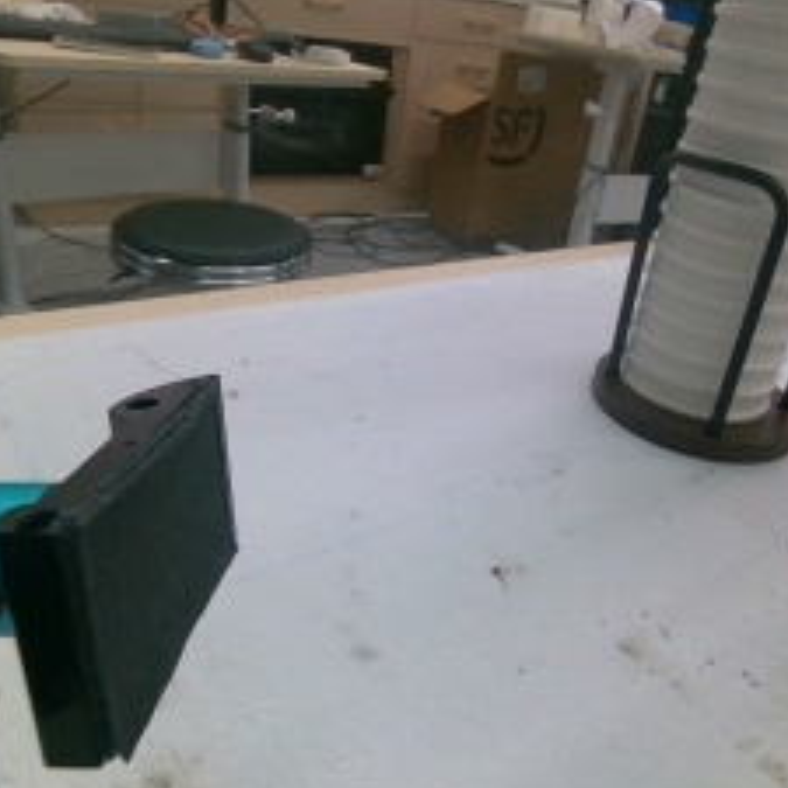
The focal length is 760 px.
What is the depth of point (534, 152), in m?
2.631
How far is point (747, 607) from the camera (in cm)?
26.9
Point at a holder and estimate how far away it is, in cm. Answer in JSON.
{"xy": [698, 436], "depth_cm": 35.5}
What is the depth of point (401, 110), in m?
2.808
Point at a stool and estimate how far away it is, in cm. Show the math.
Pixel: (208, 239)
Opposite edges: (110, 243), (309, 243)
Size in pixels = 309 − 110 = 199 px
Actual size ≈ 30.0 cm
Distance from the camera = focal length × actual size / size in pixels = 760 × 30.0 / 199 = 114.6 cm
